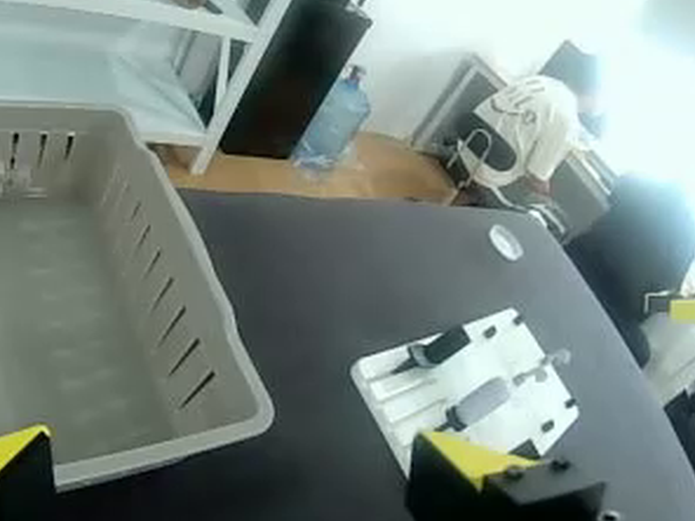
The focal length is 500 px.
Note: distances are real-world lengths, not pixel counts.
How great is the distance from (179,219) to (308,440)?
0.17m

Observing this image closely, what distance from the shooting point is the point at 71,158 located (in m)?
0.31

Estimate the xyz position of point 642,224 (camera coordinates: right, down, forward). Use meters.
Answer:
(1.157, -0.131, 1.666)

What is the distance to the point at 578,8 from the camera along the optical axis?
264.0 cm

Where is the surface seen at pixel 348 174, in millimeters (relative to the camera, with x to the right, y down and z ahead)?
(11, -387, 2234)

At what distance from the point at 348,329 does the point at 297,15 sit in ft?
4.67

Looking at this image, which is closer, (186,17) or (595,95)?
(186,17)

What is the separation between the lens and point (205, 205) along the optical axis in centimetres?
41.0

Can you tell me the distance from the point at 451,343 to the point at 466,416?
70mm

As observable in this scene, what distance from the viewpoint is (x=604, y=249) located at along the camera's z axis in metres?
1.74

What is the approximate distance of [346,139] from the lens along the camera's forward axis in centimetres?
205.3

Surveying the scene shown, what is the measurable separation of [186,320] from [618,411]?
0.64 metres

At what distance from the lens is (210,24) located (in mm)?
1237

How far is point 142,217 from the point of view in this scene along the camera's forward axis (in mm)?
283

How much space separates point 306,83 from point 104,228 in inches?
61.74

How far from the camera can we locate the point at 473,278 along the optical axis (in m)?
0.60

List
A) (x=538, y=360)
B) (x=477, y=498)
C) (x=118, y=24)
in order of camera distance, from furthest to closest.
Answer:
(x=118, y=24) > (x=538, y=360) > (x=477, y=498)

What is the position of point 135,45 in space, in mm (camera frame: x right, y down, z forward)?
(-793, -852, 1671)

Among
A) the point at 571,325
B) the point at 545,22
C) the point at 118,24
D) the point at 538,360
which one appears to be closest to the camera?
the point at 538,360

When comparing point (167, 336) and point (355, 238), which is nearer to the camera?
point (167, 336)

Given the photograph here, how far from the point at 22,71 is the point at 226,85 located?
2.289 feet

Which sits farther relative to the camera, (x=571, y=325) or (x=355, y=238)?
(x=571, y=325)

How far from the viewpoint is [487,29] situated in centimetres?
247.6
